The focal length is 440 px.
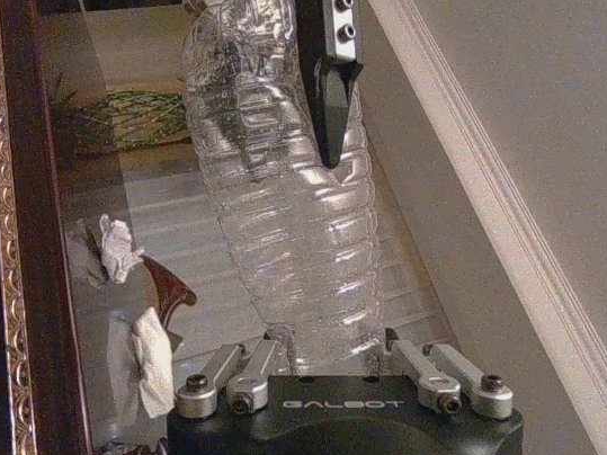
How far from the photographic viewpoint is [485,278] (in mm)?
2236

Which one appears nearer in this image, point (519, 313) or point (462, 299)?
point (519, 313)

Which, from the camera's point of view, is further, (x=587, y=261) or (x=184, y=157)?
(x=184, y=157)

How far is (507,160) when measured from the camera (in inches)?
88.67

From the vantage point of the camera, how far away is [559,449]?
6.509 feet

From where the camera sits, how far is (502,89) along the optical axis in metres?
2.188

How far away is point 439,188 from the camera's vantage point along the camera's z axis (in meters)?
2.464

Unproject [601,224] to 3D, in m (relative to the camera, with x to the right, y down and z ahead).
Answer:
(1.244, -0.012, 1.812)

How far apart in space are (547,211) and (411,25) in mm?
1399

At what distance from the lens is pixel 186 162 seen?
118.58 inches

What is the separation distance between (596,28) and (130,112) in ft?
6.768

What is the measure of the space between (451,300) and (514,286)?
0.644 metres

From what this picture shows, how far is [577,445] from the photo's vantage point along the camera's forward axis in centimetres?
185.5

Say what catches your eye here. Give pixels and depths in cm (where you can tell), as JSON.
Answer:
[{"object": "bottle", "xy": [291, 188]}, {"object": "table", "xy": [2, 246], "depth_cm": 30.1}]

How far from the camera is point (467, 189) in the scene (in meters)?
2.225

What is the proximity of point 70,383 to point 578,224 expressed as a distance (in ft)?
7.036

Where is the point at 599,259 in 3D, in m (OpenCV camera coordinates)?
(1.265, 0.137, 1.853)
